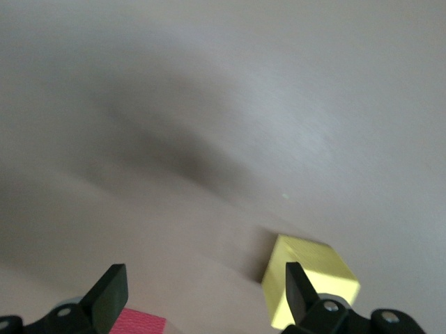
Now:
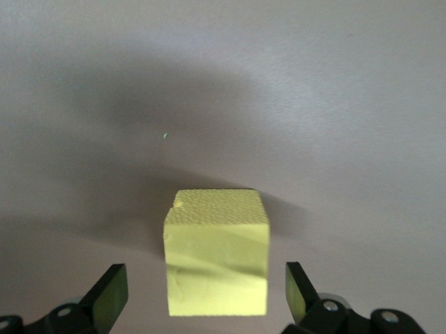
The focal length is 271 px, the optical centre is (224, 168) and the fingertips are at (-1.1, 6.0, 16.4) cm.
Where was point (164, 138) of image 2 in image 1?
[284, 198]
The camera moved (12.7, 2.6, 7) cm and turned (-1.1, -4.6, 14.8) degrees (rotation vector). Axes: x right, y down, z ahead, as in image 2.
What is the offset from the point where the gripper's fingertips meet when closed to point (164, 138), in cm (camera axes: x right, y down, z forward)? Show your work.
Same point in image 1: (284, 198)
Lens distortion: small
With the camera's turn undone = (284, 198) rotated by (1.1, 4.6, -14.8) degrees = (312, 174)
Parallax in x = 312 − 164 = 148 px
Pixels from centre = 312 − 224 = 88 px
Depth = (focal length × move right − pixels from centre × move ahead) / parallax = (271 × 12.7 − 88 × 7) / 148 = (3441.7 − 616) / 148 = 2825.7 / 148 = 19.1 cm
Right of the camera = (x − centre x) × depth / focal length = (164 − 224) × 19.1 / 271 = -4.2 cm
Down from the camera = (y − centre y) × depth / focal length = (138 − 168) × 19.1 / 271 = -2.1 cm
Offset = (right, down, depth) − fingertips = (-4.2, -2.1, 19.1) − (-1.1, 6.0, 16.4) = (-3.1, -8.1, 2.7) cm
Would closing now pinch that exact spot? no
